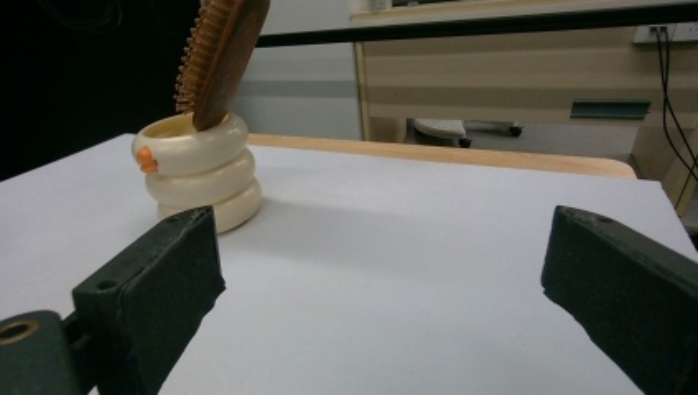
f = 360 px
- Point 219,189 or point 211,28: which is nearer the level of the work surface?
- It's point 219,189.
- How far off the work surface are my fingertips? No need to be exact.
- The drop is 13 centimeters.
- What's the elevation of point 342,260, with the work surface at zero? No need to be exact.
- It's 0 centimeters up.
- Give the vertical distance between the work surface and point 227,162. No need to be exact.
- It's 7 centimeters up.
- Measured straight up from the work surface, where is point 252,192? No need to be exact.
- It's 3 centimeters up.
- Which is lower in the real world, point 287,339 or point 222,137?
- It's point 287,339.
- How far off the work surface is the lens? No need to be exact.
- The camera is at 19 centimeters.
